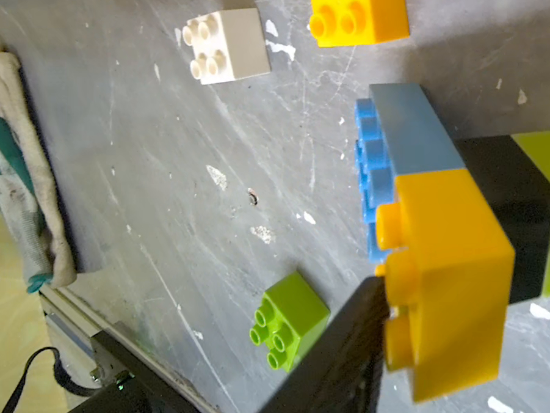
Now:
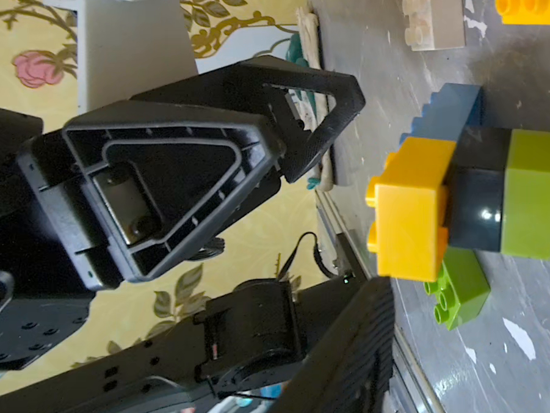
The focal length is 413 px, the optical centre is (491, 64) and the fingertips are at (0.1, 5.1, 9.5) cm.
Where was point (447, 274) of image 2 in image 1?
[278, 311]
